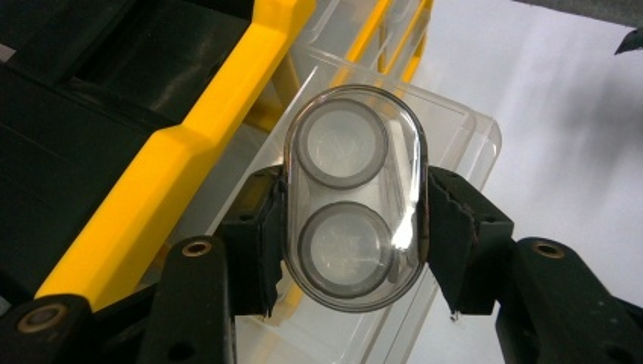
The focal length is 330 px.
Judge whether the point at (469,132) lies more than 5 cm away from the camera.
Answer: Yes.
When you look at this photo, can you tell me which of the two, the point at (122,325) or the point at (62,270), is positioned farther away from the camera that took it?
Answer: The point at (62,270).
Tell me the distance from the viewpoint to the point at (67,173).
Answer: Roughly 11.1 cm.
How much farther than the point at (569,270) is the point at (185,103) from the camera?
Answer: Roughly 6.1 cm.
